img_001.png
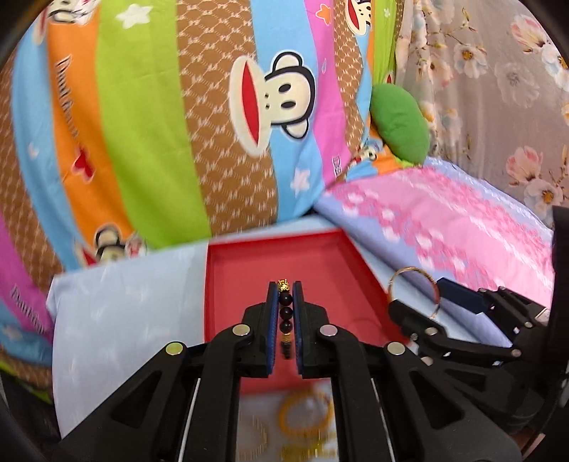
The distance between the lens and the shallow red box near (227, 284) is 0.34 meters.
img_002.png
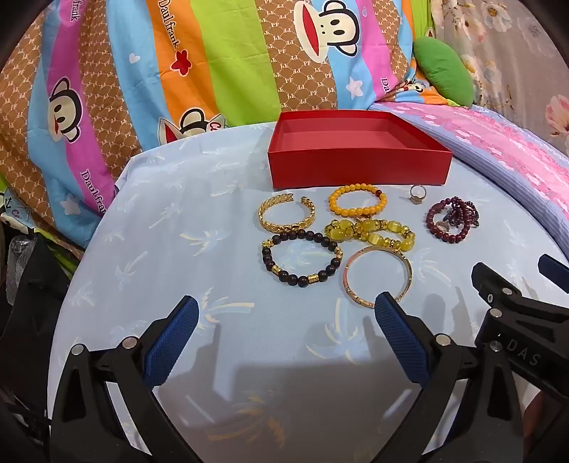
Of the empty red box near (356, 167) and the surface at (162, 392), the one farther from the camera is the empty red box near (356, 167).
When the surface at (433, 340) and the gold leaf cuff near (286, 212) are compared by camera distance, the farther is the gold leaf cuff near (286, 212).
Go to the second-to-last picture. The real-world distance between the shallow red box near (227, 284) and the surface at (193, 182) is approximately 0.18 meters.
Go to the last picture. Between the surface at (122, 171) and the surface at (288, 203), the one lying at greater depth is the surface at (122, 171).
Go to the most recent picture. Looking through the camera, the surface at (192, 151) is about 0.42 meters away.
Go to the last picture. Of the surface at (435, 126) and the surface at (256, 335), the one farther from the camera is the surface at (435, 126).
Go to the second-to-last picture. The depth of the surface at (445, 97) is 0.64 meters.
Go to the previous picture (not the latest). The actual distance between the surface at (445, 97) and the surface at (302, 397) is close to 1.14 meters.
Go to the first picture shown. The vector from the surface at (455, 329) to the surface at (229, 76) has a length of 0.57 meters.
